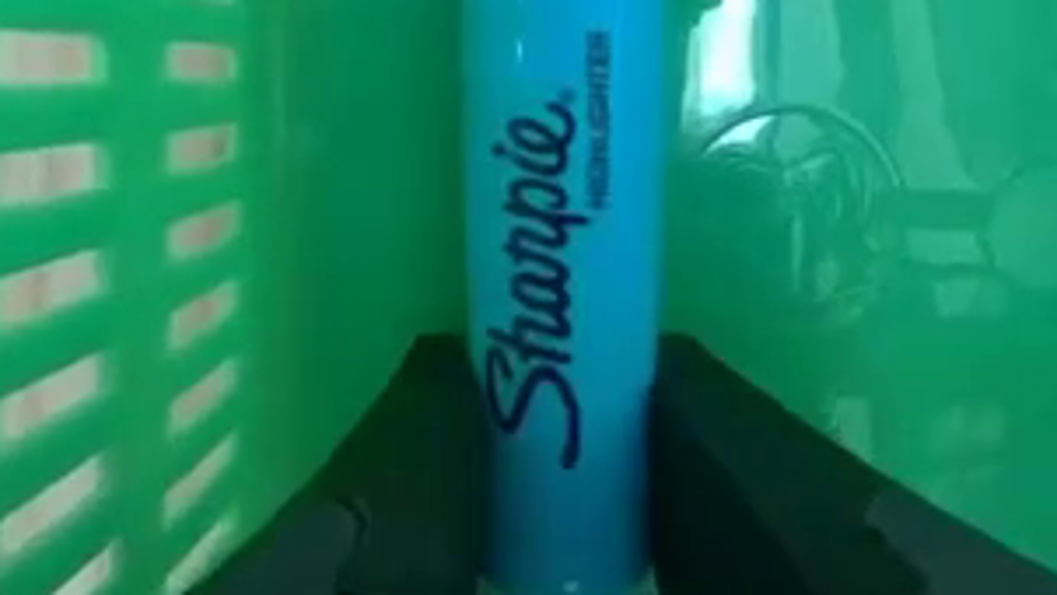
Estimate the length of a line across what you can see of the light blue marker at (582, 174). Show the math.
Actual size ~ 1.5 cm
Edge pixels: (467, 174), (663, 174)
Apparent size = 663 - 467 = 196 px
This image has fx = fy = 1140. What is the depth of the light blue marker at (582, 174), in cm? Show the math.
Distance = focal length * actual size / apparent size = 1140 * 1.5 / 196 = 8.7 cm
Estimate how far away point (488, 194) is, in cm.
8.8
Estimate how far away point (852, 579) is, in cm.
6.2
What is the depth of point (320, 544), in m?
0.067
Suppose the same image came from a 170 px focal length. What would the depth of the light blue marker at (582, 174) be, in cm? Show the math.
Distance = focal length * actual size / apparent size = 170 * 1.5 / 196 = 1.3 cm
